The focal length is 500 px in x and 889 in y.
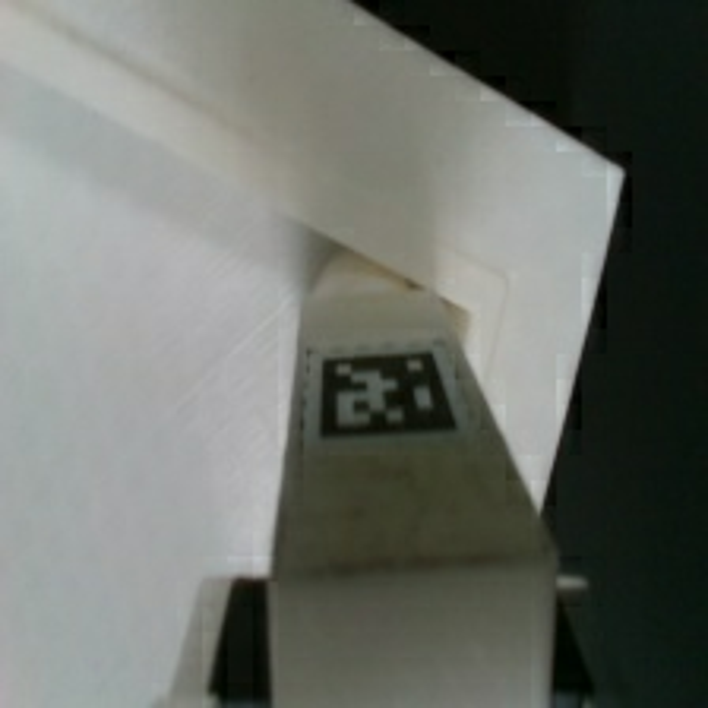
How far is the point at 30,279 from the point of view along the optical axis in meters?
0.134

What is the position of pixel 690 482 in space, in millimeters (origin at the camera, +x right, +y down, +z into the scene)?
(105, 24, 158)

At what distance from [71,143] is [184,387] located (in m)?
0.045

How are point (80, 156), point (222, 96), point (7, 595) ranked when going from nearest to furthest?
point (222, 96) < point (80, 156) < point (7, 595)

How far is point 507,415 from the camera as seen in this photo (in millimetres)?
120

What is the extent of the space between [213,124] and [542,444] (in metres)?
0.087

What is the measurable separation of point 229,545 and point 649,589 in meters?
0.136

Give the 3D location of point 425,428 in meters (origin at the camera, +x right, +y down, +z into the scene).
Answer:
(0.010, 0.007, 0.074)

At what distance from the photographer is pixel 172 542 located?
151 millimetres

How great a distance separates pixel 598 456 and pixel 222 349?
0.376ft

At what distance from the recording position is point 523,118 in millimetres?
109

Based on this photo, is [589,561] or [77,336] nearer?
[77,336]

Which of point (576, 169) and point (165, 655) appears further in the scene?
point (165, 655)

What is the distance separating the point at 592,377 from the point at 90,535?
15.2cm

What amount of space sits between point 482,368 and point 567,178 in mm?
30

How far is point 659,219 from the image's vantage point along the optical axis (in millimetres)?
143

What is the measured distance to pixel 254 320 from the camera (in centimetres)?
14.0

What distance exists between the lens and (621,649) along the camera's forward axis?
16.8 centimetres

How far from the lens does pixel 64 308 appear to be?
13.6 centimetres

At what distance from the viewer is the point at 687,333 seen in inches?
5.88

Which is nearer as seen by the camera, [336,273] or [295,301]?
[336,273]

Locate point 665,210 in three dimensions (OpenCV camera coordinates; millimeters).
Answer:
(87, -22, 142)

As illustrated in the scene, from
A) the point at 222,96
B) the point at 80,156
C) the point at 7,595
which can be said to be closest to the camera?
the point at 222,96
